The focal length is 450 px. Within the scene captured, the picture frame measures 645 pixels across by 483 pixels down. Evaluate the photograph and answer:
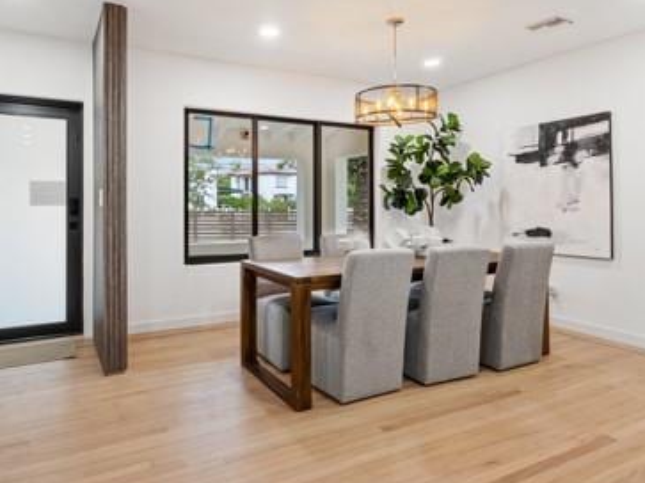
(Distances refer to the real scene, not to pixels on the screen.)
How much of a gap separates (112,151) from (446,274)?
2.40m

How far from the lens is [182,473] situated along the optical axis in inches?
80.0

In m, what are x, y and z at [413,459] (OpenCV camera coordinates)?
(0.40, 1.01, 2.25)

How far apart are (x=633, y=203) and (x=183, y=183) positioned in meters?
4.01

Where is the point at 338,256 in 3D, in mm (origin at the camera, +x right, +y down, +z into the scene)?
(111, 112, 3841)

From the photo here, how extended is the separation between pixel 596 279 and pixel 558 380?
5.07ft

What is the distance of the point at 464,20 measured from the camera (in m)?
3.61

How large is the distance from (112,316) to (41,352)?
0.97m

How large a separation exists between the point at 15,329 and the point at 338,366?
2.88m

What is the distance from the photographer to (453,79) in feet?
17.6

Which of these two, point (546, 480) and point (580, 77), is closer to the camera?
point (546, 480)

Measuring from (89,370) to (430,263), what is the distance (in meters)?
2.52

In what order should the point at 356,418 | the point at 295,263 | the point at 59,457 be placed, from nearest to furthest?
1. the point at 59,457
2. the point at 356,418
3. the point at 295,263

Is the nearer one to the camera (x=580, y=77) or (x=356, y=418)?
(x=356, y=418)

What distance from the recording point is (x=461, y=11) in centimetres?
344

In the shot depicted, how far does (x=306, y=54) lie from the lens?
426 centimetres

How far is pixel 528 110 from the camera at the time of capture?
482 cm

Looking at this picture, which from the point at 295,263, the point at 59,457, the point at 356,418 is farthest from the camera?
the point at 295,263

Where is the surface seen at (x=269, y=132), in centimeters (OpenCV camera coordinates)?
(-61, -122, 486)

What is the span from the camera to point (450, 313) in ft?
10.2

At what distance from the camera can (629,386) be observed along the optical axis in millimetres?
3276

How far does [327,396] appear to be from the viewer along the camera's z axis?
9.52 feet
